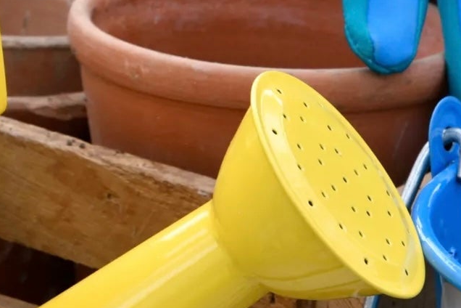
the terracotta plant pot located at column 219, row 54 depth: 82.3 cm.
